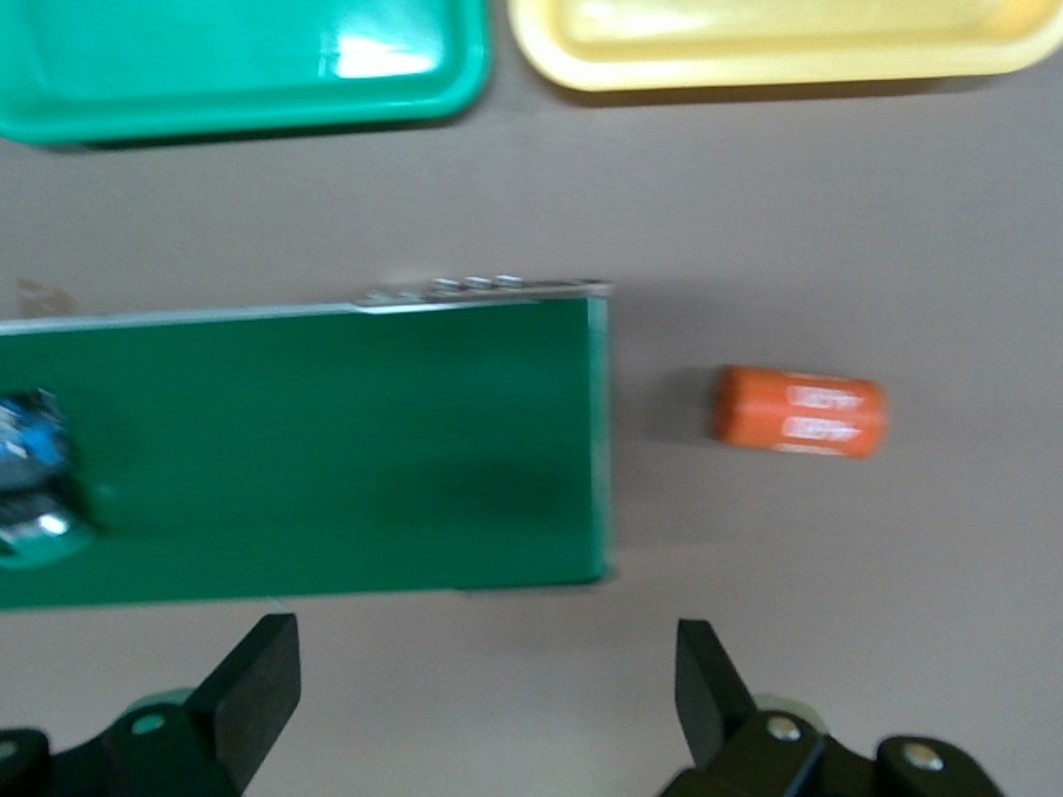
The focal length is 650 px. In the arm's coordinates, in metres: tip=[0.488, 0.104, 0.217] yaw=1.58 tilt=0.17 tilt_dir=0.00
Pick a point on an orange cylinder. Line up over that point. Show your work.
Orange cylinder: at (801, 410)
Going straight down, the gripper lands at: (509, 437)
Gap right in the image ~ 0.156 m
Gap up in the image ~ 0.001 m
Image right, in the arm's axes = (cos(yaw), sin(yaw)) = (cos(1.58), sin(1.58)) = (-0.009, 1.000)
Image up, in the arm's axes = (-sin(yaw), cos(yaw)) = (-1.000, -0.009)
Move = gap right * image right + gap up * image up = 0.156 * (-0.009, 1.000) + 0.001 * (-1.000, -0.009) = (-0.002, 0.156) m
Target = tip + move = (0.488, 0.104) + (-0.002, 0.156) = (0.486, 0.260) m
Distance to move = sqrt((-0.002)**2 + 0.156**2) = 0.156 m
Lined up already (within 0.02 m)? 0.156 >= 0.02, so no
